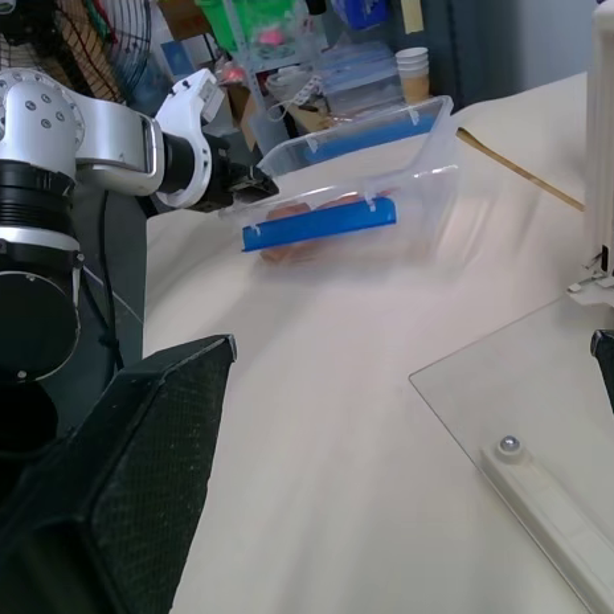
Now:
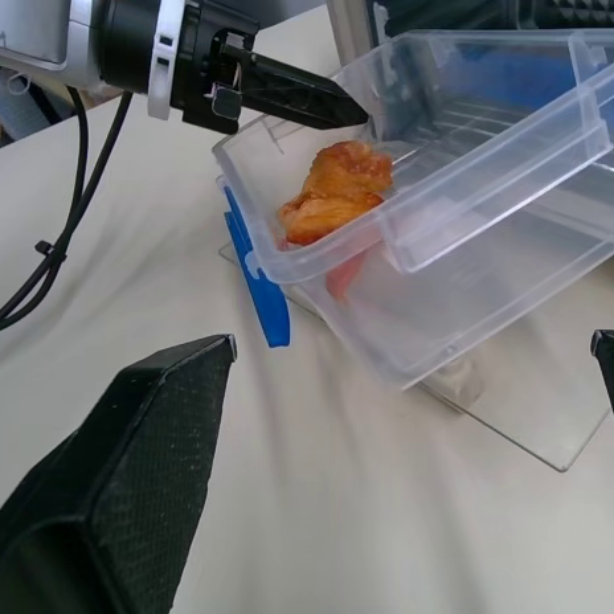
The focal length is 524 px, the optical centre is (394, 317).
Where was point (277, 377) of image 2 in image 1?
[447, 522]
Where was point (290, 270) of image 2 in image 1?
moved
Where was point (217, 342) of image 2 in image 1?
on the gripper
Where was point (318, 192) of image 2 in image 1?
moved
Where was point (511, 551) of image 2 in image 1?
out of view
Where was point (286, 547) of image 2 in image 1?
out of view
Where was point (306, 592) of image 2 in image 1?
out of view
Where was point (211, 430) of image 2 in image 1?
on the gripper
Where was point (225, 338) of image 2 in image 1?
on the gripper
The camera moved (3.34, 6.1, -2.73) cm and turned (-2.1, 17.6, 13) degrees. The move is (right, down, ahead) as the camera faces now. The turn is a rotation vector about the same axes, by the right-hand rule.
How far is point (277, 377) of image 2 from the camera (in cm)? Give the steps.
Match in image 1: (447, 522)
Lens distortion: small
With the camera's turn undone = (447, 522) rotated by (2.1, -17.6, -13) degrees = (329, 502)
Parallax in y = 502 - 377 = 125 px
Pixels from centre = 502 - 317 = 185 px
Depth = (focal length * move down - pixels from centre * move ahead) / parallax = (524 * 6.1 - 185 * (-2.73)) / 125 = (3196.4 - (-505.05)) / 125 = 3701.45 / 125 = 29.6 cm
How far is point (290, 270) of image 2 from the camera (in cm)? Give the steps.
Match in image 1: it moved, so can't triangulate
Depth by eye: about 16.6 cm
